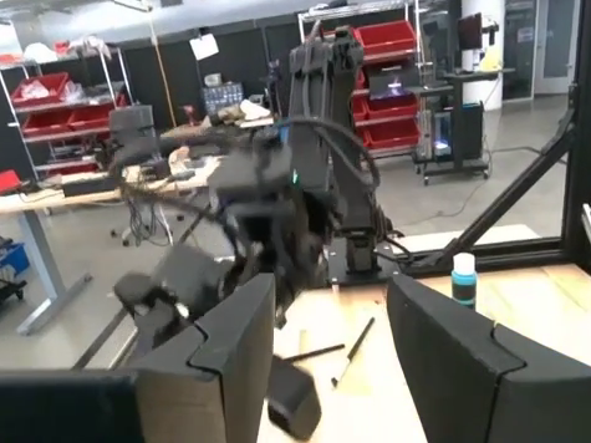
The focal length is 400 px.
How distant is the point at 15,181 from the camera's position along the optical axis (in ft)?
7.765

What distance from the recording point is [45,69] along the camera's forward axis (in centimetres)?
421.8

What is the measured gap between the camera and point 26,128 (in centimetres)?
420.2

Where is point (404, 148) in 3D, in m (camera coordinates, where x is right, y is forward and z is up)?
(1.204, 4.430, 0.800)

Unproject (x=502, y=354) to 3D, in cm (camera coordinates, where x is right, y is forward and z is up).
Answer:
(3.3, 6.3, -2.1)

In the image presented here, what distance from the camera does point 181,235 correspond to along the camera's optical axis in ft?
11.546

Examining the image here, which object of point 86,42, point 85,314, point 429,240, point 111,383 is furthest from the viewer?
point 86,42

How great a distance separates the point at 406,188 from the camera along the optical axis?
3900mm

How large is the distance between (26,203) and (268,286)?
95.31 inches

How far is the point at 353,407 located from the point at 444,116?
13.321 feet

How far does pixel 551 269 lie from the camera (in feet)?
2.234

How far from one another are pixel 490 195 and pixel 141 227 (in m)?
3.067

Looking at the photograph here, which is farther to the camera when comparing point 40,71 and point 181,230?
point 40,71

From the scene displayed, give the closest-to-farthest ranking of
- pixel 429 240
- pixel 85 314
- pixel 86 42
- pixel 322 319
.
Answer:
pixel 322 319 → pixel 429 240 → pixel 85 314 → pixel 86 42

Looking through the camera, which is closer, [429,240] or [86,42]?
[429,240]

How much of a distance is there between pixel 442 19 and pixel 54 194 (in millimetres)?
4127

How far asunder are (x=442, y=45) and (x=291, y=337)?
14.941 ft

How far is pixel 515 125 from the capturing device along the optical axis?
16.087 feet

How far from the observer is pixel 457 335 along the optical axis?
2.75 inches

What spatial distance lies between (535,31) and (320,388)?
18.046ft

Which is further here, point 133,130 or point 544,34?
point 544,34

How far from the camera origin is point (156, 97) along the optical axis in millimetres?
4502

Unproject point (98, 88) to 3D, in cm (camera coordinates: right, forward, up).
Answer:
(-204.7, 418.8, 138.0)
